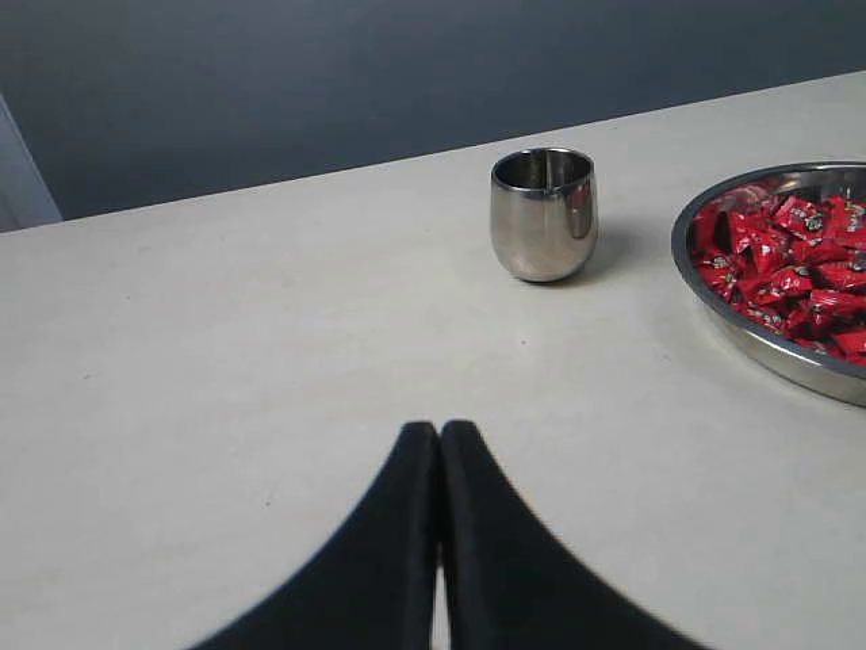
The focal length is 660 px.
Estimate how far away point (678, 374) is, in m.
0.396
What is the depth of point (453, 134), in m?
0.927
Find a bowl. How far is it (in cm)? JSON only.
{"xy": [834, 378], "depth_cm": 34.4}
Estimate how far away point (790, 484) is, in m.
0.325
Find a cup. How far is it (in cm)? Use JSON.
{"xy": [543, 188], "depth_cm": 48.5}
